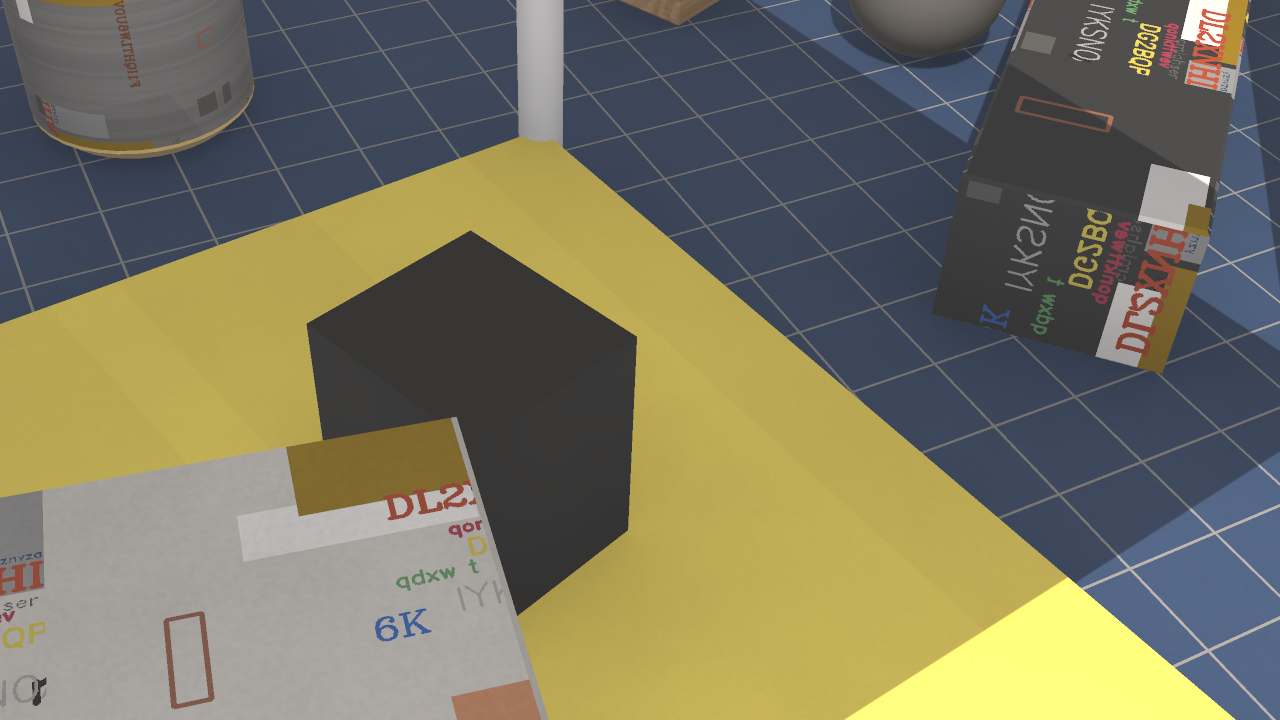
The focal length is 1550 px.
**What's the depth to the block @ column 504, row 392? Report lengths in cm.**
22.8 centimeters or so.

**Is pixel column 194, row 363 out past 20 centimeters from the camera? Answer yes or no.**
Yes.

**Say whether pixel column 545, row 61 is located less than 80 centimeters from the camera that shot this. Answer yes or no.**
Yes.

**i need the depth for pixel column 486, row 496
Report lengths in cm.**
About 22.8 centimeters.

